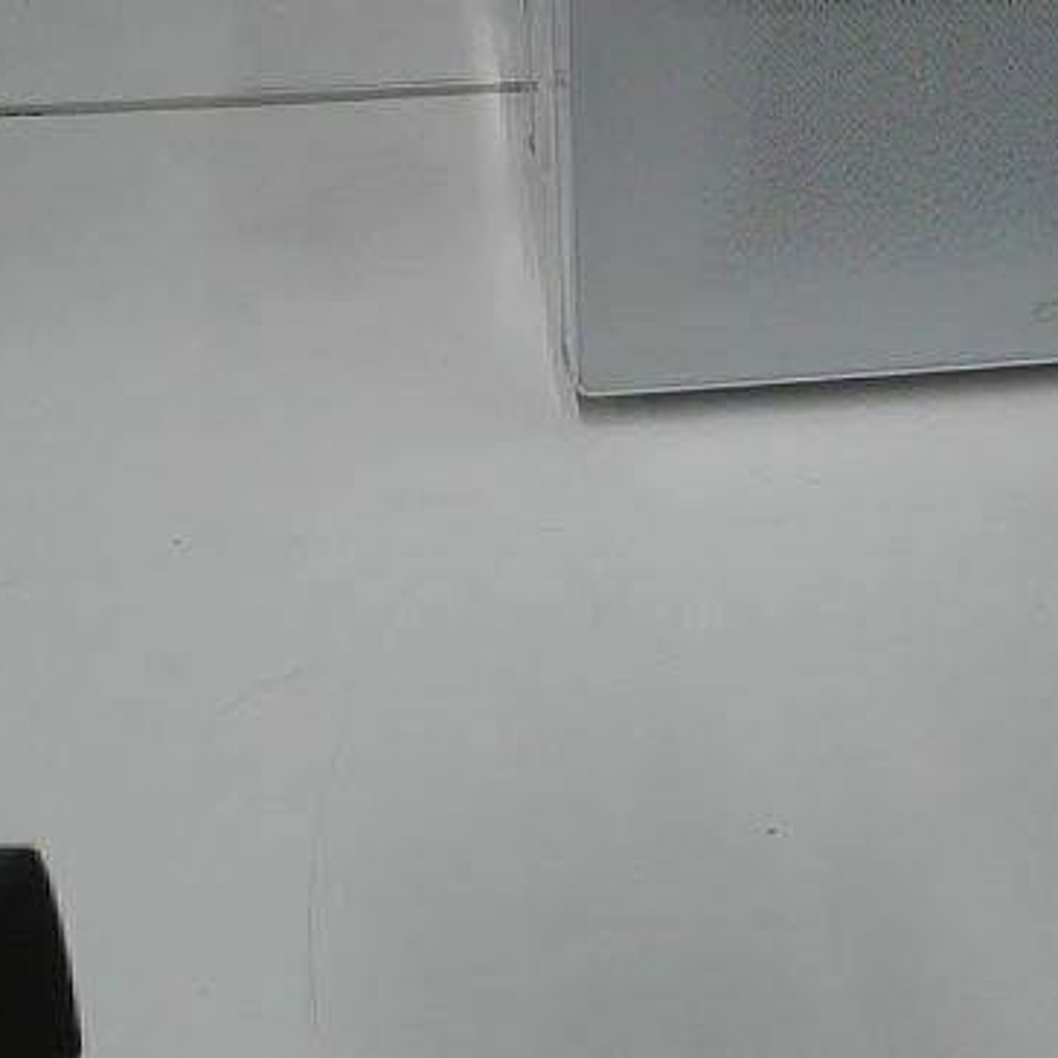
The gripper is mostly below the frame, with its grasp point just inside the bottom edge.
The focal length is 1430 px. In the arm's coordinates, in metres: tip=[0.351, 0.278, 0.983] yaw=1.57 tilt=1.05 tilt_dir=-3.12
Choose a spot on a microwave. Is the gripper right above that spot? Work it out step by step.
Microwave: at (792, 190)
Where the gripper would land: below the image
Offset right in the image ~ 0.055 m
Offset up in the image ~ 0.373 m
Image right, in the arm's axes = (cos(yaw), sin(yaw)) = (cos(1.57), sin(1.57)) = (0.001, 1.000)
Image up, in the arm's axes = (-sin(yaw), cos(yaw)) = (-1.000, 0.001)
Move = offset right * image right + offset up * image up = 0.055 * (0.001, 1.000) + 0.373 * (-1.000, 0.001) = (-0.373, 0.055) m
New position = tip + move = (0.351, 0.278) + (-0.373, 0.055) = (-0.022, 0.333) m
Distance to move = sqrt((-0.373)**2 + 0.055**2) = 0.377 m
Lined up (within 0.02 m)? 0.377 >= 0.02, so no
